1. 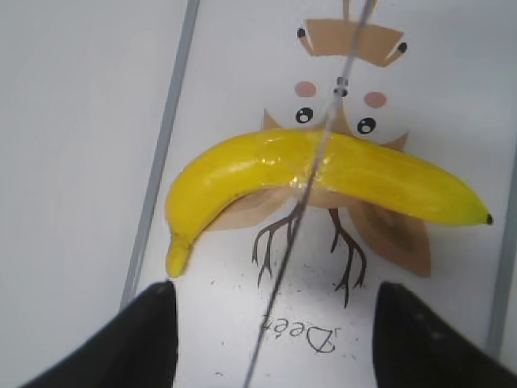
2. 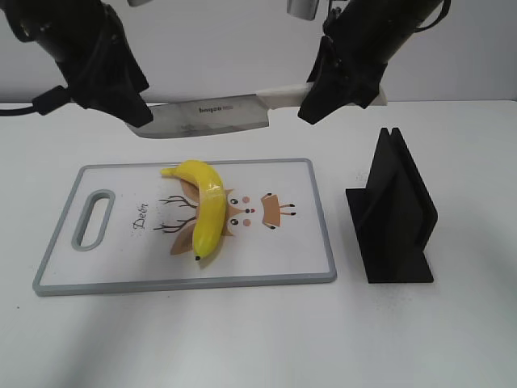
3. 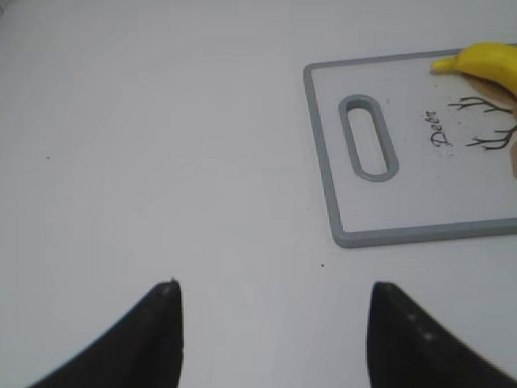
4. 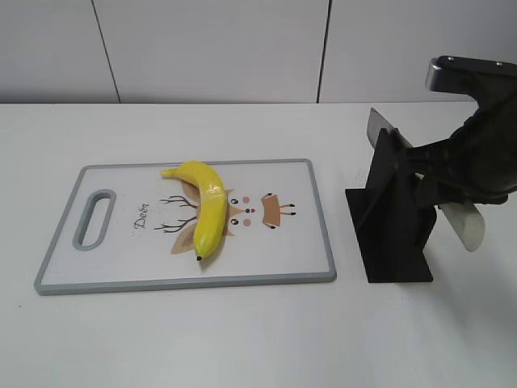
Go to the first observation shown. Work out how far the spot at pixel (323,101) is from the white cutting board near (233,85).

approx. 5.9 cm

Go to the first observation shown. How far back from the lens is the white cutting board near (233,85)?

approx. 31.5 cm

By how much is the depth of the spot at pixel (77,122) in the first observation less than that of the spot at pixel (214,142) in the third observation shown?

14.1 cm

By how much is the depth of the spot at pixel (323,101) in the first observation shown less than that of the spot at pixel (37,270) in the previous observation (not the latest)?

9.4 cm

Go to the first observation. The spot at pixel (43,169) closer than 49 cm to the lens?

yes

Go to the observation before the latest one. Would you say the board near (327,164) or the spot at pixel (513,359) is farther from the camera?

the board near (327,164)

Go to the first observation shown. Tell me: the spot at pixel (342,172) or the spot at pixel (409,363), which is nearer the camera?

the spot at pixel (409,363)

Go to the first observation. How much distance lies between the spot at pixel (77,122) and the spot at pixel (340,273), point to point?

approx. 20.0 cm

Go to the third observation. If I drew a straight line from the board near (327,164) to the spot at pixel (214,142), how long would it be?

approx. 11.3 cm

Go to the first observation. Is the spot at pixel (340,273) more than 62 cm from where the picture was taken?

no

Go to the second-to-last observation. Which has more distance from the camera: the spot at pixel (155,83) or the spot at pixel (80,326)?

the spot at pixel (155,83)

